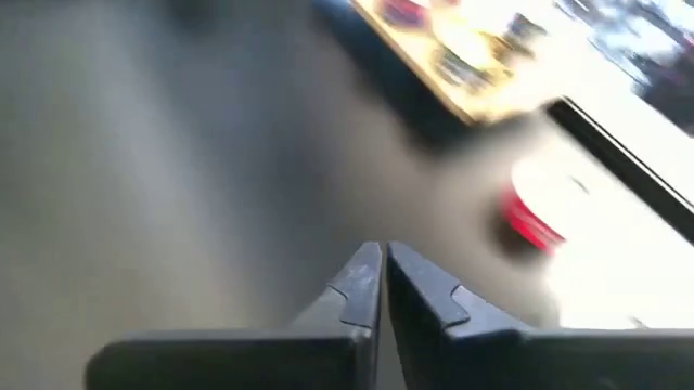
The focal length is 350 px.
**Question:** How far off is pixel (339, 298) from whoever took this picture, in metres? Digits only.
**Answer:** 0.07

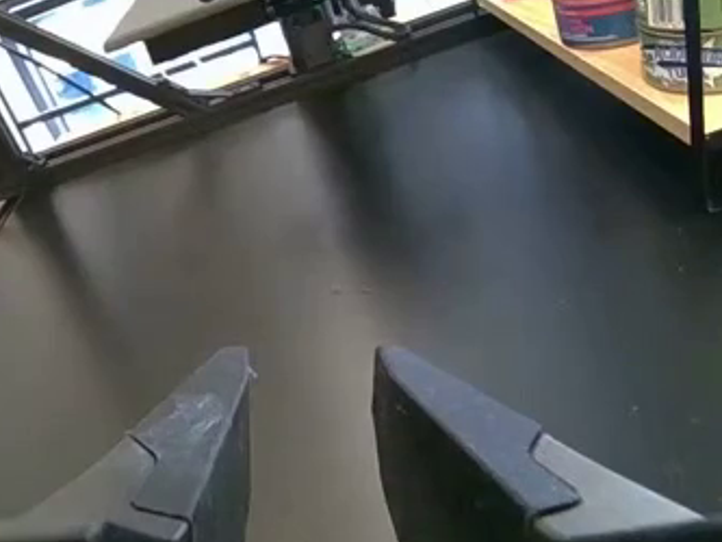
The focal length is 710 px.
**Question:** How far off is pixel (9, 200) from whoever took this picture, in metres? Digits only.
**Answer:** 0.72

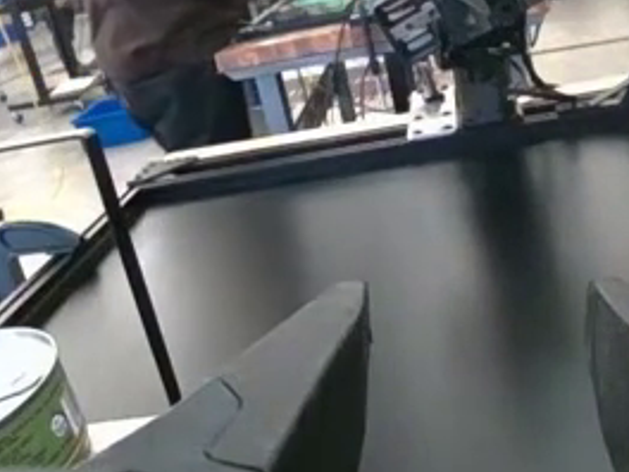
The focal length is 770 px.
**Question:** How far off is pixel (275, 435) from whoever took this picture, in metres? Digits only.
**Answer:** 0.06

